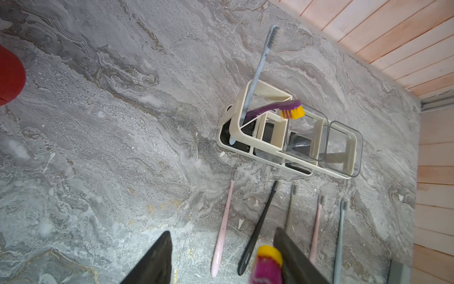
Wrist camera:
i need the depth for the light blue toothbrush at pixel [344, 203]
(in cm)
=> 38
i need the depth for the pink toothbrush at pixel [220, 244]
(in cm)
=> 29
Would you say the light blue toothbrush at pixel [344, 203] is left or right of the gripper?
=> right
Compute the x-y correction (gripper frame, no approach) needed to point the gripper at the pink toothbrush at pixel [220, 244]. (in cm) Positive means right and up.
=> -1, -19
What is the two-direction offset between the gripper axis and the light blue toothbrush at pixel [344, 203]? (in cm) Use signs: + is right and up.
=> 29, -20
